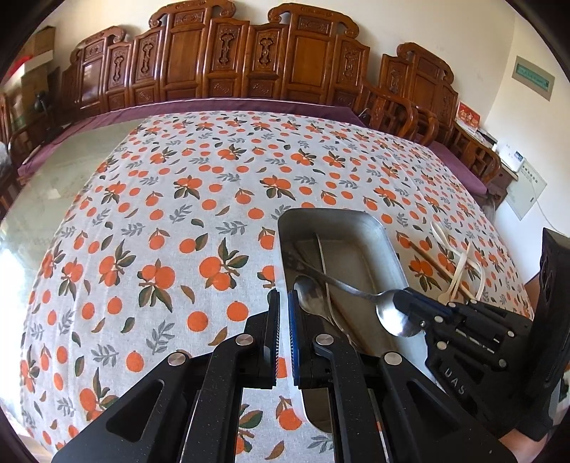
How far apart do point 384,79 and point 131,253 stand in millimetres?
1488

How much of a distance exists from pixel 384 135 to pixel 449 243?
452mm

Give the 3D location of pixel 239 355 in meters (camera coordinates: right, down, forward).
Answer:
(-0.017, 0.041, 0.072)

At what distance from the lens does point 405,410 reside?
4.1 centimetres

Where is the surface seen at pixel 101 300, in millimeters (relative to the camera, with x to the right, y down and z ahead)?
(-205, 65, 175)

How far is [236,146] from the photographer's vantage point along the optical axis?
39.8cm

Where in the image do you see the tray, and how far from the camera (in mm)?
(378, 228), 235 mm

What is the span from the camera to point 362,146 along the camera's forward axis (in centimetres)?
49.4

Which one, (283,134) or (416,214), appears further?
(283,134)

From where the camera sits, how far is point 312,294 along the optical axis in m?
0.225

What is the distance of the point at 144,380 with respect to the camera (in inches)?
2.03

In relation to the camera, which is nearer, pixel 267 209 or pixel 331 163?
pixel 267 209

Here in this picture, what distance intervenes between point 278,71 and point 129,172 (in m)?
1.036

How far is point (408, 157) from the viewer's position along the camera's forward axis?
526 mm

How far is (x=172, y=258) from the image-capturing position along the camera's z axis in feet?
0.743

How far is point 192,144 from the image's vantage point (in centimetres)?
38.7

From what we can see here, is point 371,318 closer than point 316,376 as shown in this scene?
No

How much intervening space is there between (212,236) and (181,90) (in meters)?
1.181
